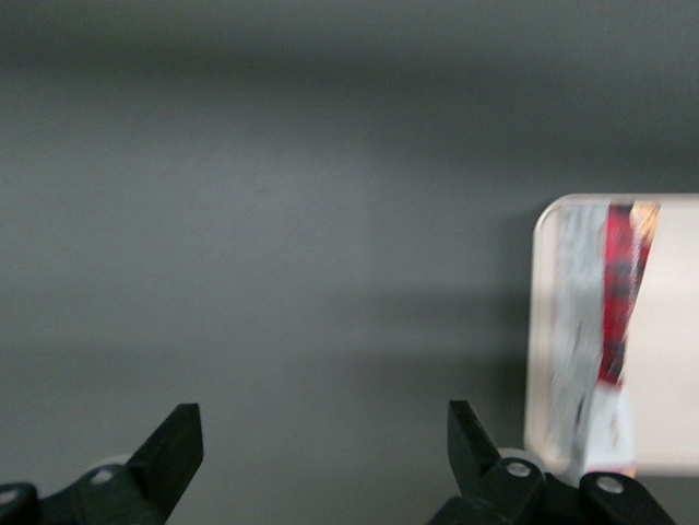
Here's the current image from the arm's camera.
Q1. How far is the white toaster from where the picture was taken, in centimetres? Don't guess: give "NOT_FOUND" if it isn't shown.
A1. NOT_FOUND

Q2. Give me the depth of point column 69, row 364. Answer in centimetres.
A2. about 43.0cm

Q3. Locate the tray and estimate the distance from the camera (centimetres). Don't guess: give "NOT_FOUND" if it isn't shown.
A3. column 673, row 327, 40.9cm

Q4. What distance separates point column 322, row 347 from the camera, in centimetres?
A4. about 42.2cm

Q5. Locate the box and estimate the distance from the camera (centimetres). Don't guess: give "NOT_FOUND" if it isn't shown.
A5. column 622, row 295, 32.8cm

